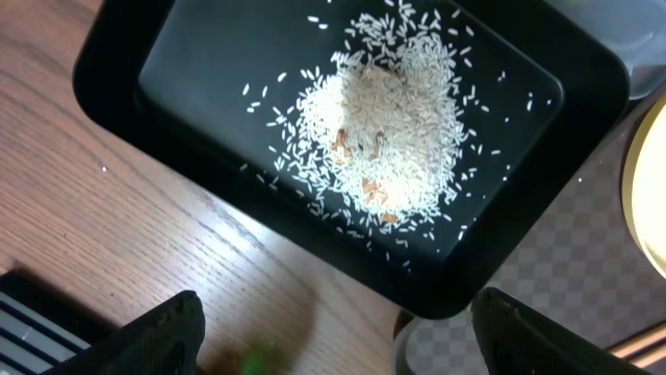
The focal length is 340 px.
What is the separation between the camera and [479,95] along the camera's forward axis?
8.74 inches

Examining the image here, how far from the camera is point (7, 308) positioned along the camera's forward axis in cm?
24.3

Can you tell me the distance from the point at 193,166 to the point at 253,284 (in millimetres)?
101

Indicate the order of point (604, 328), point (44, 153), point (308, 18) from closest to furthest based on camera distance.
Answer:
point (308, 18) < point (44, 153) < point (604, 328)

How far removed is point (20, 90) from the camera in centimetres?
22.6

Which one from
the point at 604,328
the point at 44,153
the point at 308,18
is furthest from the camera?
the point at 604,328

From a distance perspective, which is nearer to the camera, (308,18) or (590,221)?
(308,18)

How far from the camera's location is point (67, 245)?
0.251 metres

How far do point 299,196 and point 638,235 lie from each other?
241 millimetres

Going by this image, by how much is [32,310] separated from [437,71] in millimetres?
333

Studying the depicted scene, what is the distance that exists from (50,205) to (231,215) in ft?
0.436

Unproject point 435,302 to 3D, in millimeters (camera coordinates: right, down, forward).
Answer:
(68, 77, 228)

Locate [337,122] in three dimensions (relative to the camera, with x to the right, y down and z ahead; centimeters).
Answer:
(0.1, -4.3, 22.3)

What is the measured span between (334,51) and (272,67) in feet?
0.137

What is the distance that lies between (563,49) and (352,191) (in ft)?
0.502

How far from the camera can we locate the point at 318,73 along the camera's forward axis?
0.219 m

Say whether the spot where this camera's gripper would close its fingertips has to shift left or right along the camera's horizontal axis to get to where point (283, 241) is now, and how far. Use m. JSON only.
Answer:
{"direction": "left", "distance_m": 0.037}

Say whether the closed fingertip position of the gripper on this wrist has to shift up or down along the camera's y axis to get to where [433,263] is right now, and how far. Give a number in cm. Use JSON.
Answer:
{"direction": "down", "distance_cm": 2.1}

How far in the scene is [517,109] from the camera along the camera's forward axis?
224 millimetres

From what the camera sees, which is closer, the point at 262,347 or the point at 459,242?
the point at 459,242

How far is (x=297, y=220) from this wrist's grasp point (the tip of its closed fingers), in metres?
0.140

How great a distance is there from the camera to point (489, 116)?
8.86 inches

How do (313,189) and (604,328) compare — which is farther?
(604,328)

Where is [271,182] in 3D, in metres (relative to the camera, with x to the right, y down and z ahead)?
(-0.045, -0.004, 0.236)

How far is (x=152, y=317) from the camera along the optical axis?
7.5cm

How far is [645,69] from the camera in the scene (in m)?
0.212

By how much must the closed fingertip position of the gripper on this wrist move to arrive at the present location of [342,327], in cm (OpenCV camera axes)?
(0.7, 7.6, 16.9)
